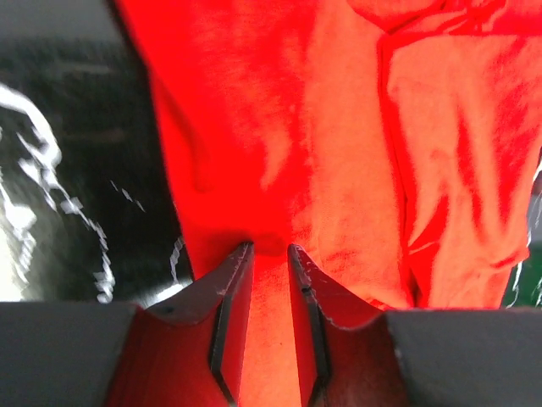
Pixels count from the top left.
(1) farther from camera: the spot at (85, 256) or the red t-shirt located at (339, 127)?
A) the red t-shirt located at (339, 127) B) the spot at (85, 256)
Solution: A
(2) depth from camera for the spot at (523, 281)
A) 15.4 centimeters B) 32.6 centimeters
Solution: B
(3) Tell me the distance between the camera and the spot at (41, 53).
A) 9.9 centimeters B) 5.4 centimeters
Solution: A
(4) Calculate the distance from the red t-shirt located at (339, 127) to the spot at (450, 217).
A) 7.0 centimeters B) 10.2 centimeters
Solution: B
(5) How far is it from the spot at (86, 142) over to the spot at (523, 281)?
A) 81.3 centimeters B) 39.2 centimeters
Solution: B
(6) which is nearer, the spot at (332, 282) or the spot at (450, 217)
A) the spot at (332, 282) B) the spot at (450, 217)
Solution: A
